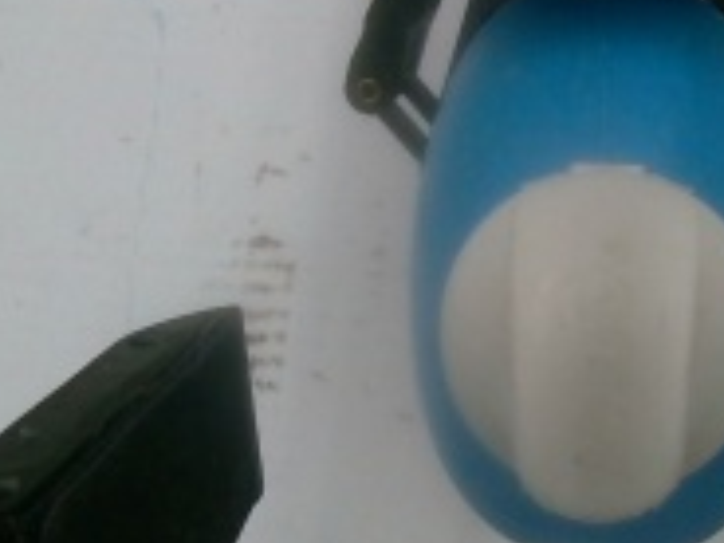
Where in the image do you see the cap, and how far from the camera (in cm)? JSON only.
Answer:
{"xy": [603, 348], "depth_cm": 8.4}

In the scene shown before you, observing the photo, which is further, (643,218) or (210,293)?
(210,293)

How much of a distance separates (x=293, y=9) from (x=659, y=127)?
13.65 inches

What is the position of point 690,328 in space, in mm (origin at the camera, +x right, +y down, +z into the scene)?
(34, 6, 84)

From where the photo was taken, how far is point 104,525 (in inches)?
2.93

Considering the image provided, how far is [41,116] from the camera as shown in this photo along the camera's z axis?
0.450 metres

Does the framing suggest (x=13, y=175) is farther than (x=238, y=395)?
Yes

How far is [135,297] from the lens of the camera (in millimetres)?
432

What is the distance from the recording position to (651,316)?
8.3cm

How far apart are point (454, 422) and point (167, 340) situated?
0.033 metres

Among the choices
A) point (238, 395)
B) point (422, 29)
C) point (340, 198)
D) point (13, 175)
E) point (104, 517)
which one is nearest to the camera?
point (104, 517)

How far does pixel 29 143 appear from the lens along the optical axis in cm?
45.1

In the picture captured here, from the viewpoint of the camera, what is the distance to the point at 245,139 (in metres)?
0.423

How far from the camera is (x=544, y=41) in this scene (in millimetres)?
112

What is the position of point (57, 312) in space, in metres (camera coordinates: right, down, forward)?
(-0.140, 0.020, 0.442)

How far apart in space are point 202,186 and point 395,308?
0.109 metres

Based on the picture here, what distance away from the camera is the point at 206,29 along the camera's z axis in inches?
16.97
